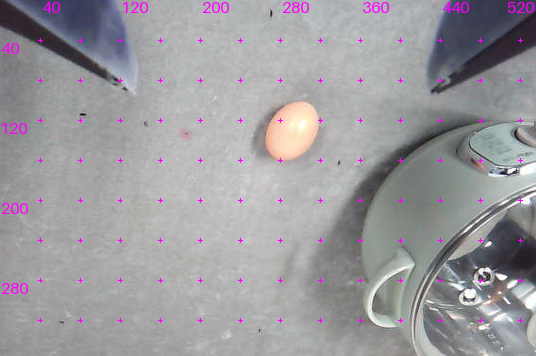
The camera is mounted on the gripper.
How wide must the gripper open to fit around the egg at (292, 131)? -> Approximately 0.048 m.
